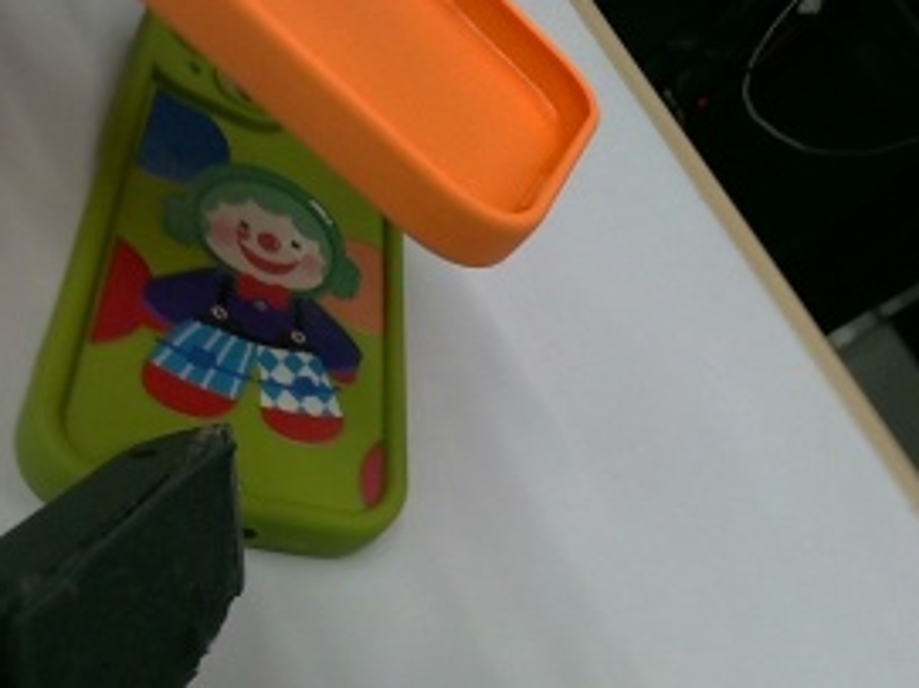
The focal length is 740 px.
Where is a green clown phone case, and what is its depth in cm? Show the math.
Position in the image: (225, 323)
Edges: (75, 251), (401, 344)
Span in the image = sqrt((401 - 75)^2 + (344 - 251)^2) = 339 px
Physical span ≈ 7.4 cm
Distance from the camera = focal length * physical span / span in the image = 740 * 7.4 / 339 = 16.2 cm
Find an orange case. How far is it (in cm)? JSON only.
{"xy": [415, 79], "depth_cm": 13.9}
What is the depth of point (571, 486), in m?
0.22
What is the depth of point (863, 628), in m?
0.29
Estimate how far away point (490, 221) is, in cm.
11.0
